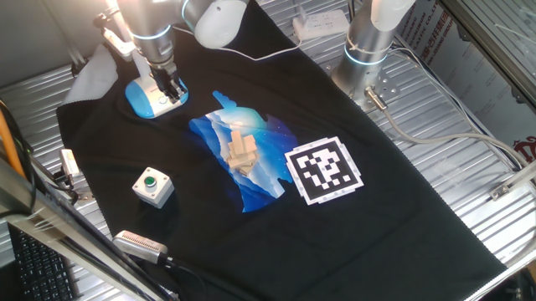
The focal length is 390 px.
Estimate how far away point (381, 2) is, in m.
0.887
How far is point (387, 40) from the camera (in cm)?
102.0
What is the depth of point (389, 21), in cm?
95.1
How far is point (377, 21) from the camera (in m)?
0.949
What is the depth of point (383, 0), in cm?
88.1
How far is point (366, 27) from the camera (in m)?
0.985
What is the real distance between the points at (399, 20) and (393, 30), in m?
0.032
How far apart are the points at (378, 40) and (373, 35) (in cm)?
2.3
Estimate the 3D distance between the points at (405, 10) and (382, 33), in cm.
7.6
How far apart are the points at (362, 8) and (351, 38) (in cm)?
9.7
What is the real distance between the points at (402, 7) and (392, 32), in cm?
8.9
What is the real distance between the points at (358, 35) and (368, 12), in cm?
8.1
